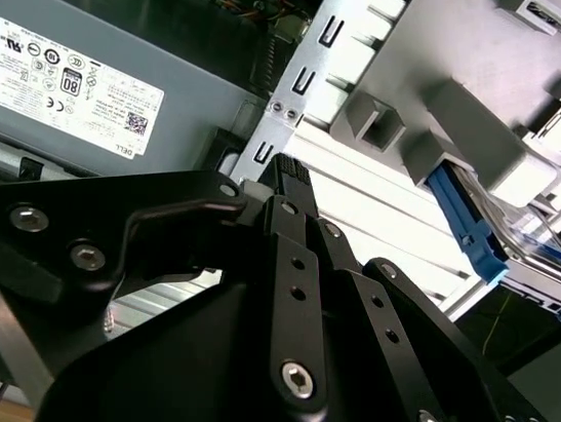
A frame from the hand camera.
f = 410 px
Prompt: Find the real distance, not the image one, between the grey power supply located at (99, 77) and the grey fixture located at (469, 118).
A: 9.4 inches
B: 4.8 inches
C: 2.5 inches
Response: A

Prompt: Now determine: the surface at (439, 222) or the grey power supply located at (99, 77), which is farther from the camera?
A: the surface at (439, 222)
B: the grey power supply located at (99, 77)
Response: A

Prompt: What's the depth to the disk located at (469, 226)?
A: 83.1 inches
B: 11.0 inches
C: 21.6 inches
D: 42.4 inches
Response: B

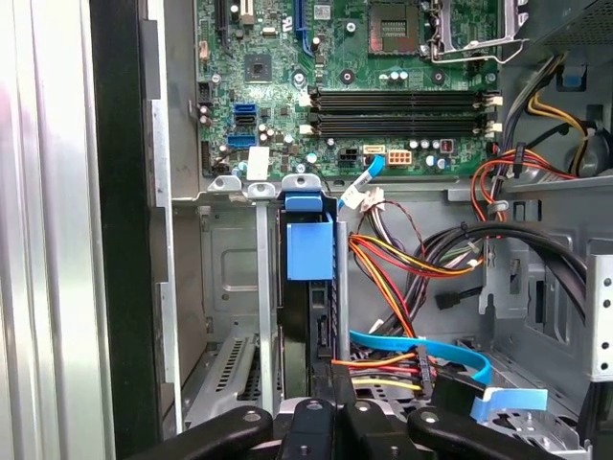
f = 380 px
Prompt: Find the real distance, not the image one, between the surface at (374, 214) and the disk located at (310, 288).
A: 10.6 inches
B: 5.7 inches
Response: B

Prompt: Now determine: the surface at (370, 187) or the disk located at (310, 288), which is farther from the camera?
A: the surface at (370, 187)
B: the disk located at (310, 288)
Response: A

Prompt: What's the depth to the surface at (409, 55)?
A: 19.9 inches
B: 12.1 inches
Response: B

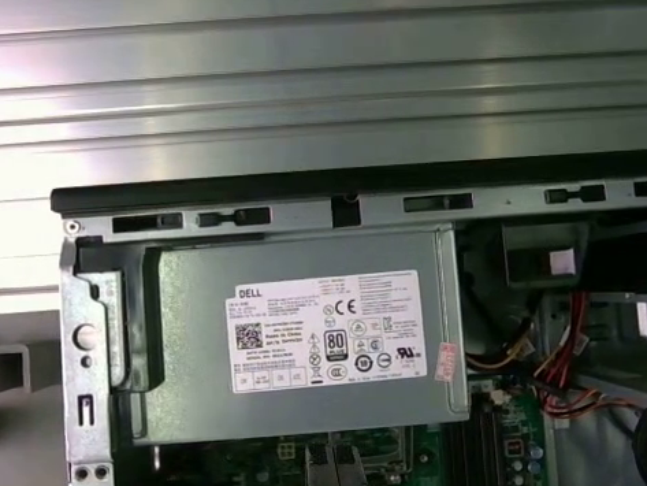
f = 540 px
Prompt: Find the real distance, not the image one, between the surface at (28, 259) and the small sticker located at (447, 362).
A: 11.6 inches
B: 17.5 inches
C: 39.4 inches
D: 26.2 inches
Response: A

Prompt: Now determine: the surface at (99, 54) or the power supply located at (188, 393), which is farther from the camera?
A: the power supply located at (188, 393)
B: the surface at (99, 54)
Response: B

Prompt: What's the depth to the small sticker located at (447, 362)?
A: 5.1 inches
B: 8.5 inches
Response: B

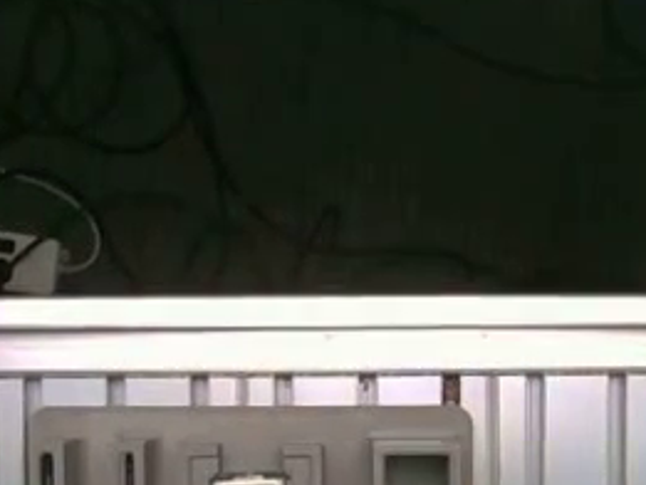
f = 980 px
Prompt: Find the real distance, not the image one, between the surface at (219, 65) and the surface at (147, 251).
A: 10.4 inches
B: 20.7 inches
Response: A

Prompt: Now determine: the surface at (637, 481) or the surface at (164, 238), which is farther from the camera?
A: the surface at (637, 481)
B: the surface at (164, 238)
Response: B

Prompt: What's the depth to the surface at (367, 441)?
A: 34.9 inches
B: 49.0 inches
C: 24.8 inches
D: 17.7 inches
Response: D

